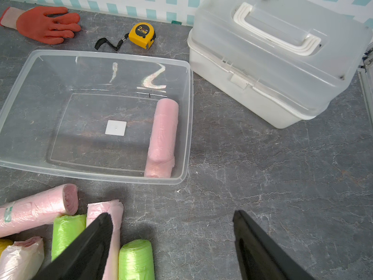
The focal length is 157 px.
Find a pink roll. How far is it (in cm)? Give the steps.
Position in the image: (163, 135)
Opposite edges: (150, 136), (175, 141)
Size in the image = sqrt((175 - 150)^2 + (141 - 136)^2) = 25 px
Physical size: about 4.6 cm
Depth = focal length * physical size / size in the image = 157 * 4.6 / 25 = 28.9 cm
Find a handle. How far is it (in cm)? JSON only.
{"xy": [275, 37], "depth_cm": 24.9}
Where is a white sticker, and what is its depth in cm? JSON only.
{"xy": [115, 127], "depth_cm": 33.6}
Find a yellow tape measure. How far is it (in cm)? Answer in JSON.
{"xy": [141, 35], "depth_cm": 39.1}
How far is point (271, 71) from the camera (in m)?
0.255
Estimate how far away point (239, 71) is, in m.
0.288
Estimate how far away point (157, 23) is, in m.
0.440
